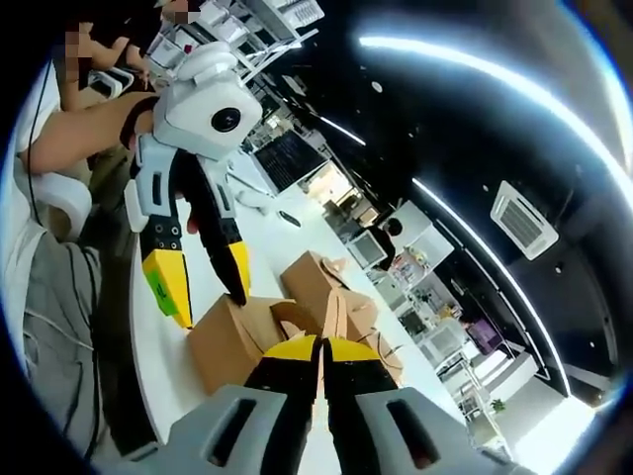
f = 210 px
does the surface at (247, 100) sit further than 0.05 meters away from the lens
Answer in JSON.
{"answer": true}

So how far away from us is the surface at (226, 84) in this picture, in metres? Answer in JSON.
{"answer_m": 0.1}

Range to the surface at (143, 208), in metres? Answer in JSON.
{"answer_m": 0.1}

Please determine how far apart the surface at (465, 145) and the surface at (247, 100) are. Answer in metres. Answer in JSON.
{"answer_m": 3.0}

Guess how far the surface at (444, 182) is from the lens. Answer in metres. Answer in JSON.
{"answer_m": 3.3}

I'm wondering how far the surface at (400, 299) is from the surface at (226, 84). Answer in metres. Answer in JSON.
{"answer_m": 3.5}

